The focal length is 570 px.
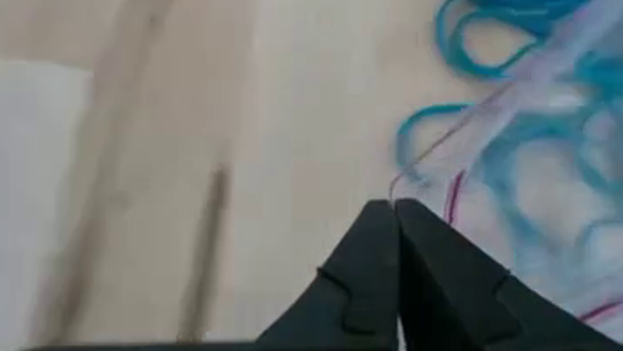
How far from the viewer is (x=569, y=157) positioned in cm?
19.7

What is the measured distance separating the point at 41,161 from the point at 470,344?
13.3cm

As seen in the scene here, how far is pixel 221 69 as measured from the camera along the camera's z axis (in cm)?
17.5

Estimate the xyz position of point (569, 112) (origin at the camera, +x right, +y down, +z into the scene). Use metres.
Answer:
(0.093, -0.023, 0.201)

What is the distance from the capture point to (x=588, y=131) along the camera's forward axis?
20.1cm

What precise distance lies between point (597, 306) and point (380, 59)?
0.108 metres

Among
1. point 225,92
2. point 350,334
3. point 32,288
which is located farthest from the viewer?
point 225,92

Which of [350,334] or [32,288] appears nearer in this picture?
[350,334]

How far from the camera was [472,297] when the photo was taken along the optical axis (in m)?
0.070

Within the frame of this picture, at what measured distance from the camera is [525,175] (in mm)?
192

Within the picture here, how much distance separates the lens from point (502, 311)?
0.217 feet

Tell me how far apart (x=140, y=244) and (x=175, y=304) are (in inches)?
0.74

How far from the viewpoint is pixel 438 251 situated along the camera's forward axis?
0.083m

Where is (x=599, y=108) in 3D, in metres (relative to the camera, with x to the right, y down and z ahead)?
(0.106, -0.025, 0.204)

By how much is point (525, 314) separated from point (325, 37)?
135 millimetres

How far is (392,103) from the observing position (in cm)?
18.4

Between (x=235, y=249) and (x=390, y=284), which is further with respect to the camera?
(x=235, y=249)

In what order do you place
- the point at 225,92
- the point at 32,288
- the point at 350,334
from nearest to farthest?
1. the point at 350,334
2. the point at 32,288
3. the point at 225,92

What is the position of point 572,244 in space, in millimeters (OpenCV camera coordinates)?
(88, 23, 189)

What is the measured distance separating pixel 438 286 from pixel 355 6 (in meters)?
0.134

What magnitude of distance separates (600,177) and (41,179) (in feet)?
0.588

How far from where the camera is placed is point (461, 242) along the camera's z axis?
0.086 meters

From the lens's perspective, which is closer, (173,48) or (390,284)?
(390,284)
